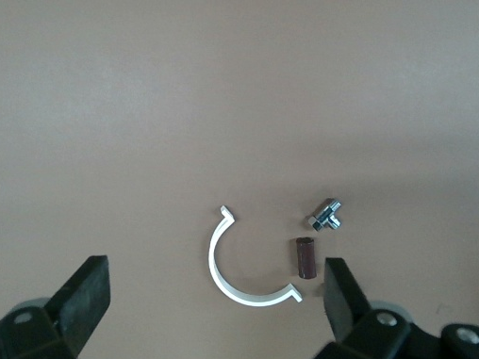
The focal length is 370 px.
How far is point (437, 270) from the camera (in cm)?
61.9
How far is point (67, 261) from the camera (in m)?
0.60
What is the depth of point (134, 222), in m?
0.60
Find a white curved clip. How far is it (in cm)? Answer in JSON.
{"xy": [248, 300], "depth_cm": 60.0}
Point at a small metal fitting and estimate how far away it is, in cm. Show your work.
Pixel: (323, 218)
Edge pixels: (315, 229), (341, 204)
Size in pixels = √((341 − 315)² + (229 − 204)²) = 36 px
Physical size ≈ 5.8 cm
Depth = focal length × physical size ÷ size in pixels = 370 × 5.8 ÷ 36 = 59.6 cm
